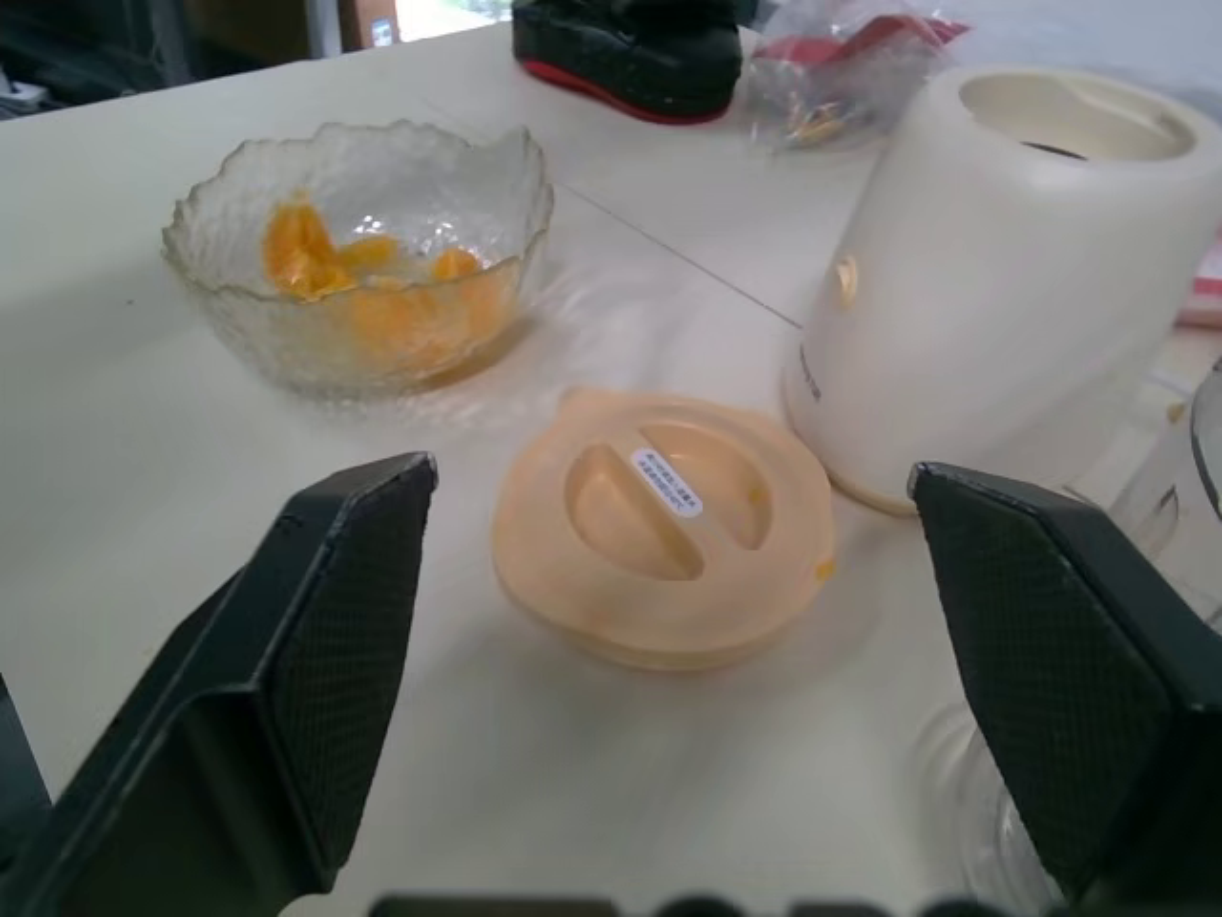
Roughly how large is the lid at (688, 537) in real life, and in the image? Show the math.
Real span ~ 13.0 cm
Opposite edges: (500, 499), (831, 566)
Span in the image = sqrt((831 - 500)**2 + (566 - 499)**2) = 338 px
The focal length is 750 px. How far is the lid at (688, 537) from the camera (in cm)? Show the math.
Depth = focal length * real span / span in the image = 750 * 13.0 / 338 = 28.8 cm
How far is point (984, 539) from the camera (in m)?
0.084
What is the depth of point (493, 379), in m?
0.377
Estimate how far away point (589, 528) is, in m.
0.296
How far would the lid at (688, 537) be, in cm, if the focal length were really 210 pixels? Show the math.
Depth = focal length * real span / span in the image = 210 * 13.0 / 338 = 8.1 cm
